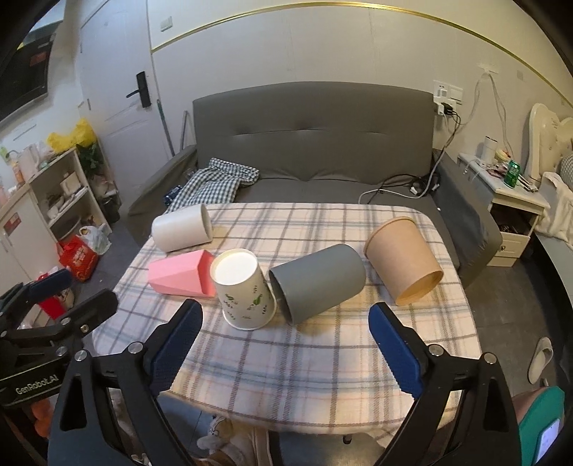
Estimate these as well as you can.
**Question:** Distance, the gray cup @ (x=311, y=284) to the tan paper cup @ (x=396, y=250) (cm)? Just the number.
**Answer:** 11.1

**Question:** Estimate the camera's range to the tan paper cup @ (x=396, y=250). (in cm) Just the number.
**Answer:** 23.9

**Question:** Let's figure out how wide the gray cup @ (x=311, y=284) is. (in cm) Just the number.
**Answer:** 6.5

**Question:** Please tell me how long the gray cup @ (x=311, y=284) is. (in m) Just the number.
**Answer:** 0.113

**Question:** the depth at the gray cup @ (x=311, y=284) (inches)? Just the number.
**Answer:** 8.9

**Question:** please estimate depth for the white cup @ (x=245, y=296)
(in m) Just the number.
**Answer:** 0.222

